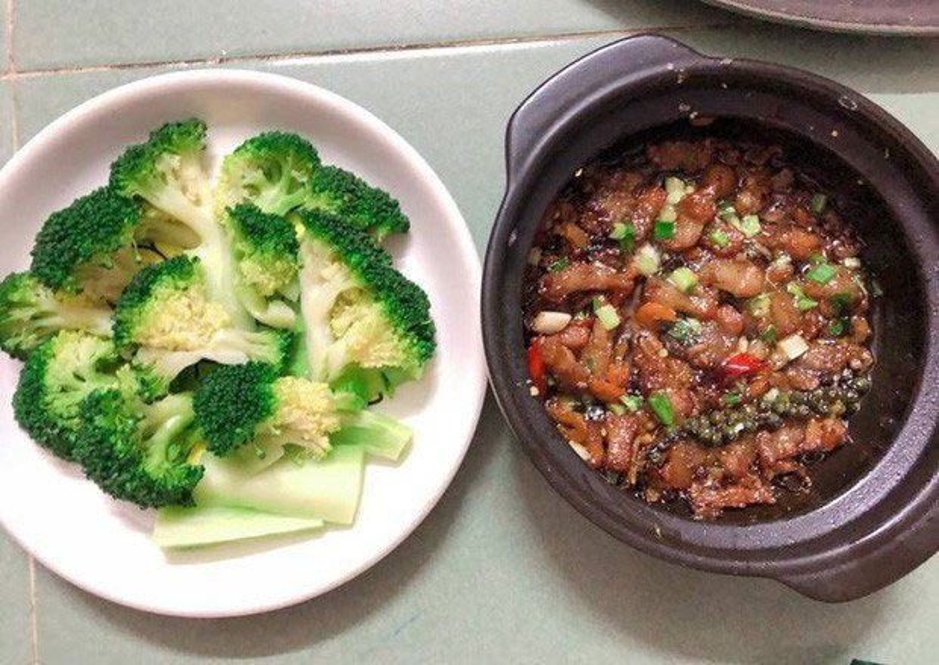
Question: Tell me if the red chili slice at (538,367) is beyond 20 centimeters from the camera. Reply YES or NO.
Answer: YES

Question: What distance separates the steamed broccoli at (283,415) from the red chili slice at (538,367) in centimeters? A rough figure will do.
Answer: 10

Question: How far does the camera sit from the steamed broccoli at (283,415) in centimeters? A rough figure will do.
Answer: 58

Question: For this image, determine the depth of the point at (397,171). (Unit: centimeters) A rough figure will do.
Answer: 61

Question: distance camera the point at (305,20)
(Unit: centimeters) A rough figure will do.
Answer: 64

